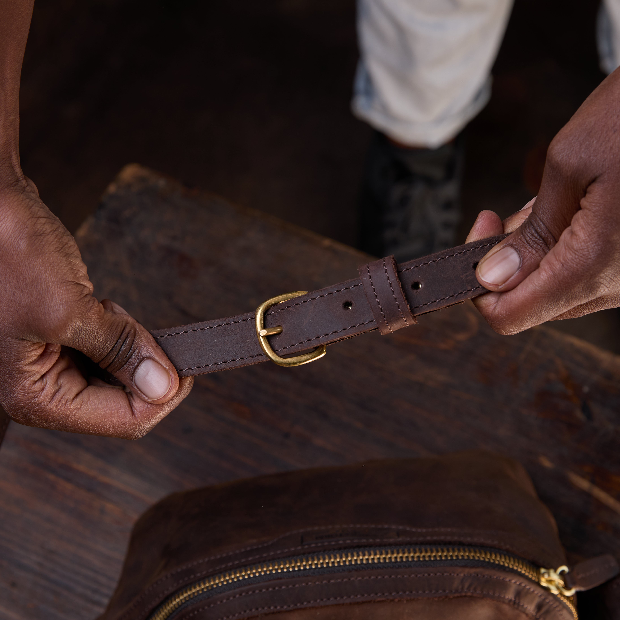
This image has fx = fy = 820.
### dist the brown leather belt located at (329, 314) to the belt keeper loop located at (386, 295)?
0.03 m

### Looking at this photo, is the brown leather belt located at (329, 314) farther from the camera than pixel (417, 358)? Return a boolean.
false

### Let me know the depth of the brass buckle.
0.38 m

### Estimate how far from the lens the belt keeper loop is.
0.37 m

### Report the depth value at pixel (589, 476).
0.49 m

